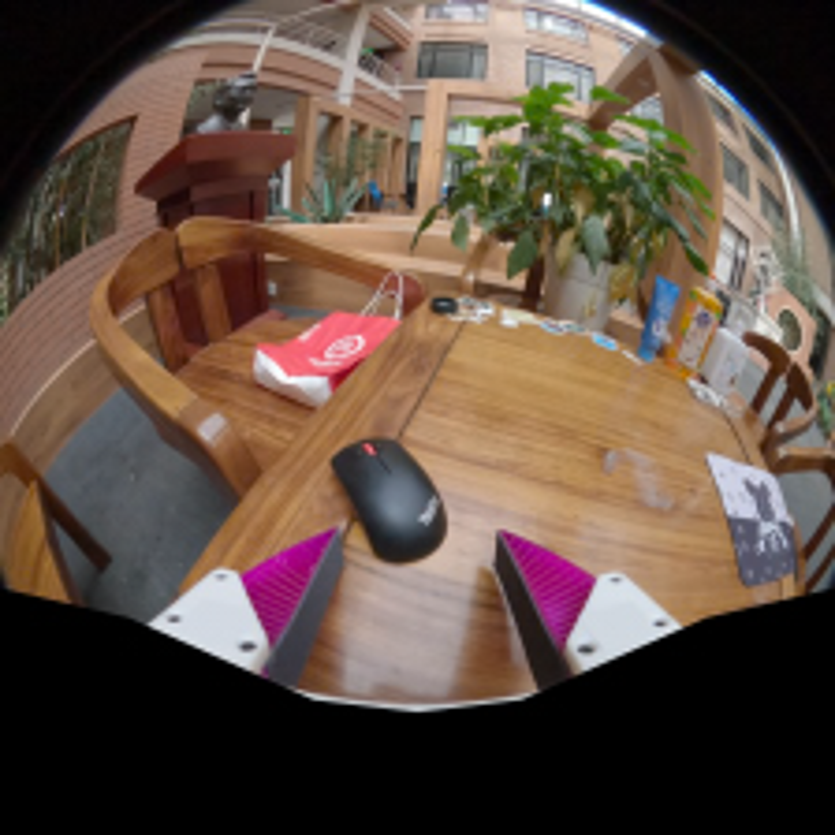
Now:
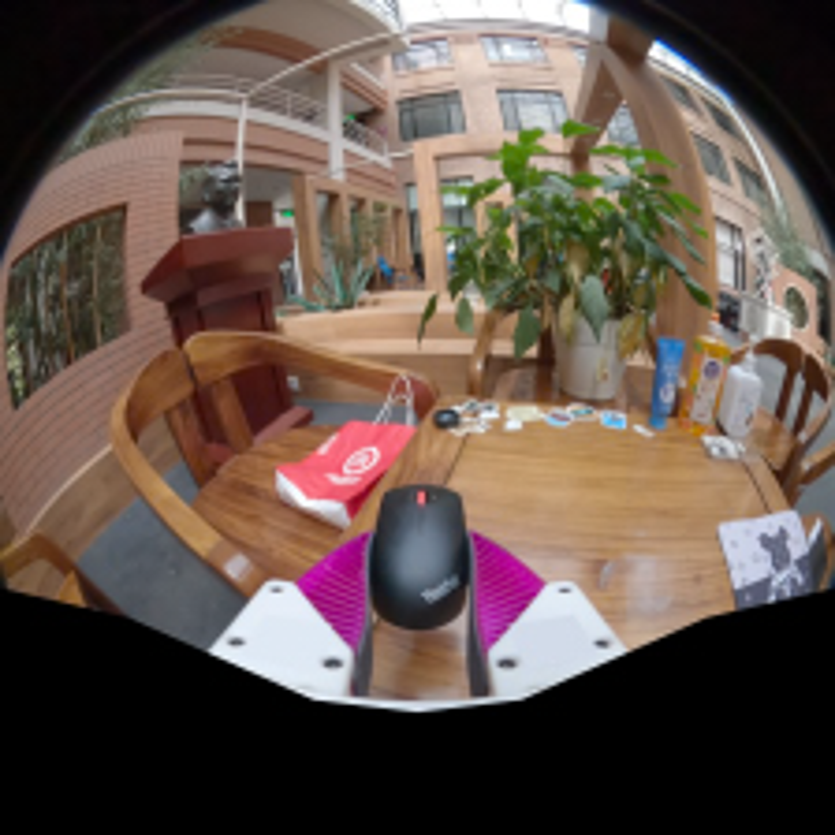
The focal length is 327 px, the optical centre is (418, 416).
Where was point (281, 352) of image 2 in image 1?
[272, 241]
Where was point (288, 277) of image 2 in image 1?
[276, 192]
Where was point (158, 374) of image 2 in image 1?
[146, 255]
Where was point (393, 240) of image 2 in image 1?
[387, 167]
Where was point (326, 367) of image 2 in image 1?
[317, 258]
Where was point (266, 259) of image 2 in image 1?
[264, 162]
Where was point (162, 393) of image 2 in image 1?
[146, 274]
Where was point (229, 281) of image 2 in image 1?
[225, 180]
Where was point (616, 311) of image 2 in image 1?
[613, 257]
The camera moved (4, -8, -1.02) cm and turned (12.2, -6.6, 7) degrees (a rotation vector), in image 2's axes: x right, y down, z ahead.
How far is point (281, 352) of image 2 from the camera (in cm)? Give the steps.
Match in image 1: (272, 241)
Lens distortion: too large to triangulate
Depth by eye: about 88.6 cm
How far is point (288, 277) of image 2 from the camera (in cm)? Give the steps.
Match in image 1: (276, 192)
Lens distortion: too large to triangulate
Depth by eye: about 543.2 cm
